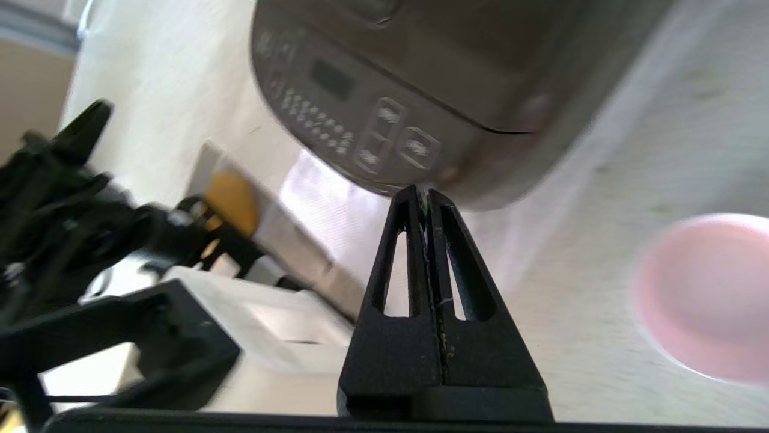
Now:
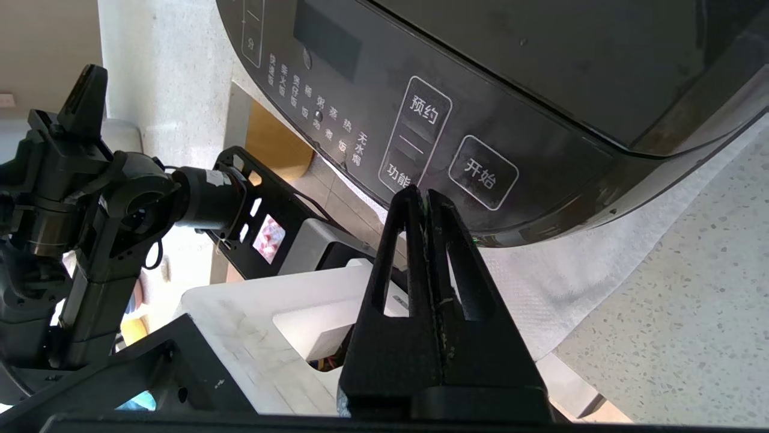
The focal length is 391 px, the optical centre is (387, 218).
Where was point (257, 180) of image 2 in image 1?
[216, 223]
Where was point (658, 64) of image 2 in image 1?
[496, 88]
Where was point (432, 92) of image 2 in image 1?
[394, 105]
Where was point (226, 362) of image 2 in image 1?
[211, 312]
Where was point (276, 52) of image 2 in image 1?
[294, 87]
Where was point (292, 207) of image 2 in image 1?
[249, 247]
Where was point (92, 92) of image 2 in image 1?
[95, 122]
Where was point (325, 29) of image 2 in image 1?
[332, 73]
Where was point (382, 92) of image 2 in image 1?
[365, 107]
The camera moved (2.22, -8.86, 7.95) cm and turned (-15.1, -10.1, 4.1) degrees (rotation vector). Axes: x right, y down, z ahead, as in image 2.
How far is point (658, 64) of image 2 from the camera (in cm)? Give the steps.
Match in image 1: (496, 88)
Lens distortion: small
With the camera's turn undone = (496, 88) rotated by (15.1, 10.1, -4.1) degrees = (582, -69)
Parallax in y = -69 - 64 = -133 px
Pixels from centre = -69 - 218 = -287 px
Depth = (focal length × move down - pixels from centre × move ahead) / parallax = (391 × (-8.86) - (-287) × 7.95) / (-133) = (-3464.26 - (-2281.65)) / (-133) = -1182.61 / (-133) = 8.9 cm
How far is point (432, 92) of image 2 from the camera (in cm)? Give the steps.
Match in image 1: (394, 105)
Lens distortion: small
With the camera's turn undone = (394, 105) rotated by (15.1, 10.1, -4.1) degrees = (456, -26)
Parallax in y = -26 - 92 = -118 px
Pixels from centre = -26 - 218 = -244 px
Depth = (focal length × move down - pixels from centre × move ahead) / parallax = (391 × (-8.86) - (-244) × 7.95) / (-118) = (-3464.26 - (-1939.8)) / (-118) = -1524.46 / (-118) = 12.9 cm
